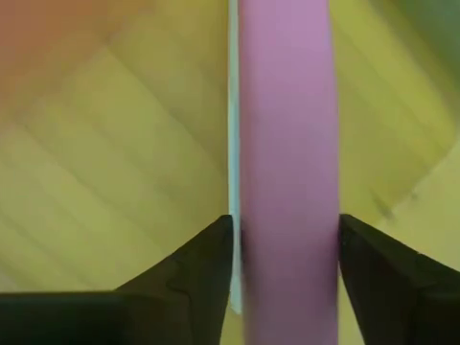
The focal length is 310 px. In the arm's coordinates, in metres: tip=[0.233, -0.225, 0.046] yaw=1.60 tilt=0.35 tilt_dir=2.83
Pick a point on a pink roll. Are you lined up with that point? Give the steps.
Pink roll: at (287, 78)
Where the gripper would land: (288, 227)
Offset right in the picture ~ -0.004 m
Offset up in the picture ~ 0.049 m
Picture right, in the arm's axes = (cos(yaw), sin(yaw)) = (cos(1.60), sin(1.60)) = (-0.029, 1.000)
Picture up, in the arm's axes = (-sin(yaw), cos(yaw)) = (-1.000, -0.029)
Move = offset right * picture right + offset up * picture up = -0.004 * (-0.029, 1.000) + 0.049 * (-1.000, -0.029) = (-0.049, -0.005) m
Goal = tip + move = (0.233, -0.225) + (-0.049, -0.005) = (0.184, -0.230) m
Length of the move = sqrt((-0.049)**2 + (-0.005)**2) = 0.049 m
Lined up (within 0.02 m)? 0.049 >= 0.02, so no
